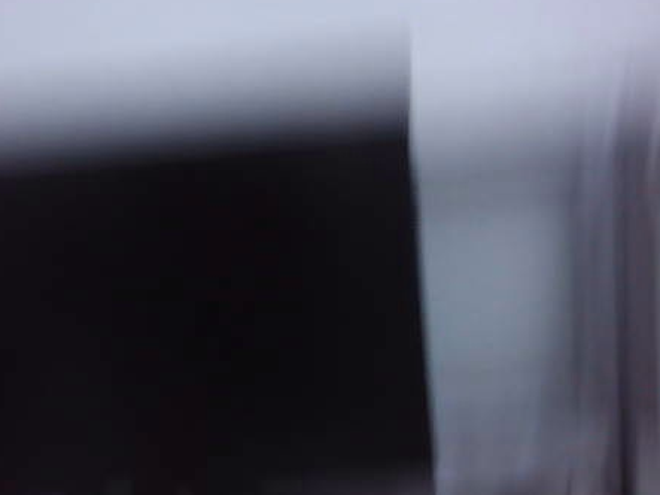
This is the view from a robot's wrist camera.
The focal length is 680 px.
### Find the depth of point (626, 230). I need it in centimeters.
It's about 60.1 centimeters away.

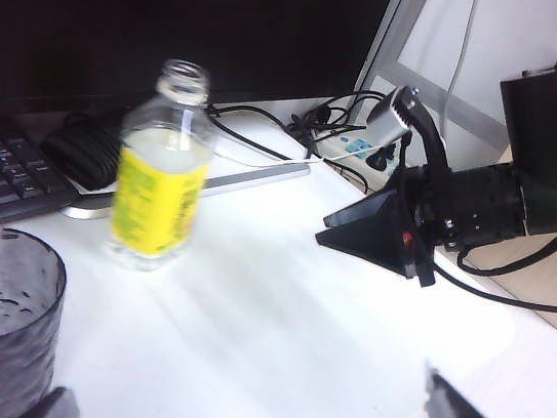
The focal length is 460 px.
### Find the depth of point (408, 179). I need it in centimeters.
It's about 32.8 centimeters away.

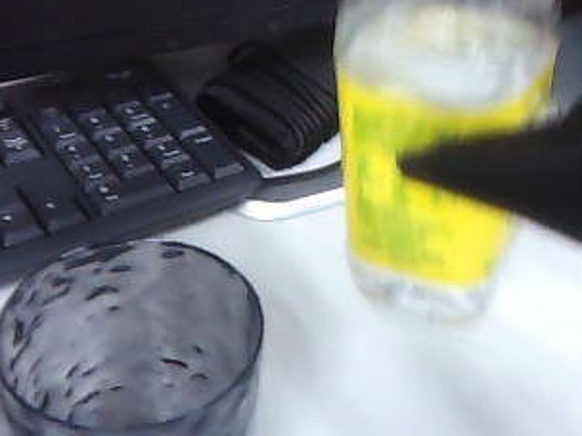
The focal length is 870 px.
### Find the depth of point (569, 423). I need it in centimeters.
It's about 36.5 centimeters away.

